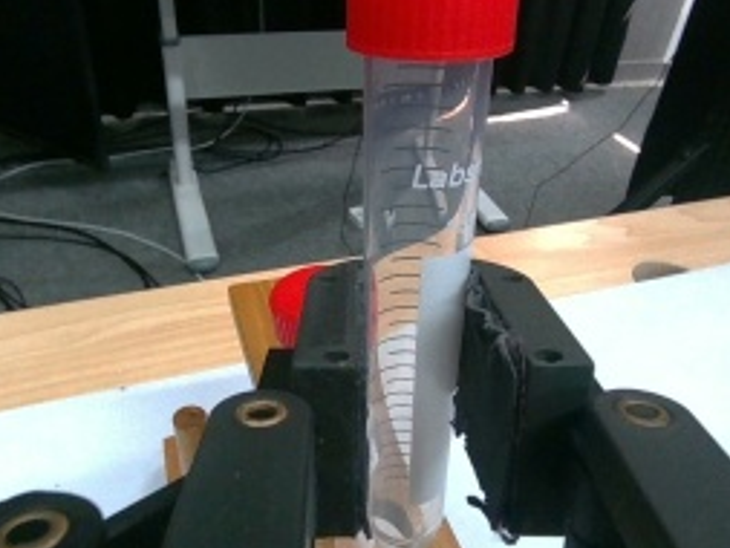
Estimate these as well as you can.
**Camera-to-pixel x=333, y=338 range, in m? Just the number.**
0.08

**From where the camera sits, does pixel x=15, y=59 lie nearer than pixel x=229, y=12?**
Yes.

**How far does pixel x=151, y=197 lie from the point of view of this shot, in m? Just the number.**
1.63

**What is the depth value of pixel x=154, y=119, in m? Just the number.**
2.02

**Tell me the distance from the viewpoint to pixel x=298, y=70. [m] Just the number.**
1.63

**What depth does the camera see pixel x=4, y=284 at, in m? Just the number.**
1.31

